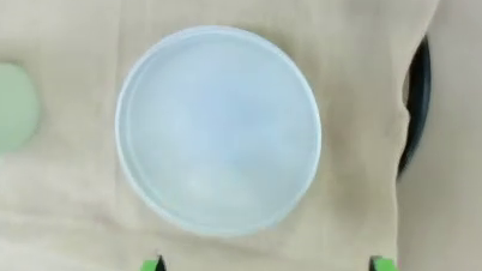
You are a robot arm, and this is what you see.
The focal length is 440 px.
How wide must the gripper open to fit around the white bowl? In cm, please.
12.3 cm
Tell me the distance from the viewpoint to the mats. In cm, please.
23.3 cm
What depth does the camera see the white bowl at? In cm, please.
26.1 cm
